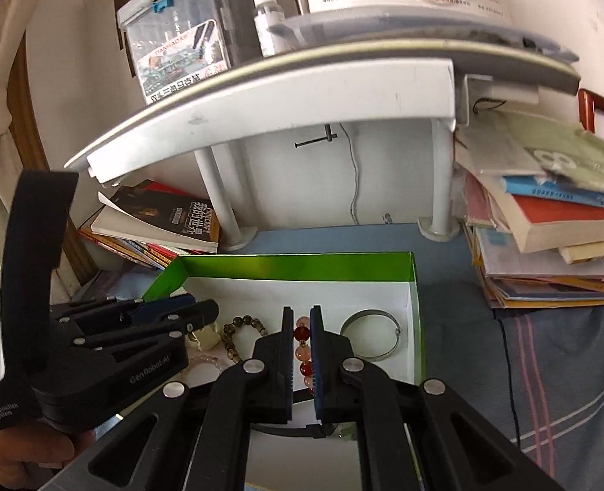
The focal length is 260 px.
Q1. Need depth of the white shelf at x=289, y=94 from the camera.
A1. Around 4.1 in

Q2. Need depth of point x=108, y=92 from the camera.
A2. Around 15.3 in

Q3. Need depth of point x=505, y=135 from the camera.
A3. Around 7.0 in

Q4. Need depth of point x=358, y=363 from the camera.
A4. Around 2.9 in

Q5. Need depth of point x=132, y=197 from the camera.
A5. Around 15.8 in

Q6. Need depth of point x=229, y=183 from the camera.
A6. Around 17.8 in

